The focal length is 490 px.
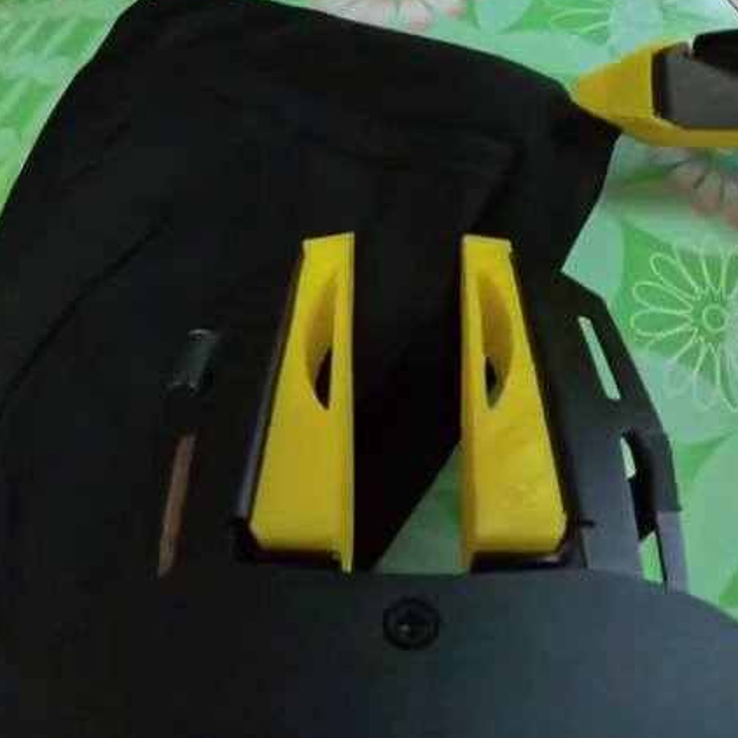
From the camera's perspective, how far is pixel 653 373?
202mm

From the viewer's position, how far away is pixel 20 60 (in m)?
0.41

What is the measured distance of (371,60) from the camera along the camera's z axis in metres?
0.26

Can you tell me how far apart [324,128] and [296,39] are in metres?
0.09

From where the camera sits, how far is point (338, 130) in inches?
10.11

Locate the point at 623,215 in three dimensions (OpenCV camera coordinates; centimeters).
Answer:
(12.8, -7.1, 21.7)

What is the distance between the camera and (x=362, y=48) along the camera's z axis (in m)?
0.27

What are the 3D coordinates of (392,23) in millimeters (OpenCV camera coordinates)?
(15, -235, 281)

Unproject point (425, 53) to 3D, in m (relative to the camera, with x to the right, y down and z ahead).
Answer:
(0.034, -0.188, 0.253)

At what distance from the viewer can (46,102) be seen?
0.37 metres

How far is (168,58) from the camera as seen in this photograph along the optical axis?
0.30 metres

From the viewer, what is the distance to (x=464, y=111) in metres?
0.24

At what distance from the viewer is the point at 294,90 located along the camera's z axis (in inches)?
10.70
